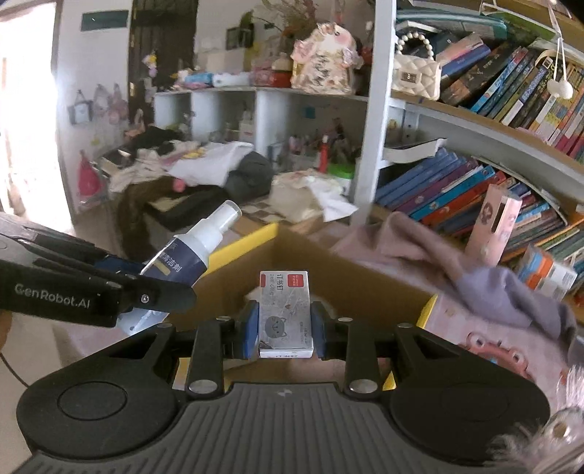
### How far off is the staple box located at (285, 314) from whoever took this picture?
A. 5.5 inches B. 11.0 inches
A

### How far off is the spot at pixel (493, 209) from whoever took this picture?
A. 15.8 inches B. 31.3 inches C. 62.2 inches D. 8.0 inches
A

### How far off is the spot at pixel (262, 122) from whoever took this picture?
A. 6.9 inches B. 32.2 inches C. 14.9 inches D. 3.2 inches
B

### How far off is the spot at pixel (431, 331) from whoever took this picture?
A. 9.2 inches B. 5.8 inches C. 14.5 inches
C

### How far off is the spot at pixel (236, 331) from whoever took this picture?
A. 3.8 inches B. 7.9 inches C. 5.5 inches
A

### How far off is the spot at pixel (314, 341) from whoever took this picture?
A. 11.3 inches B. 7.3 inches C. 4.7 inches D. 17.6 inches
C

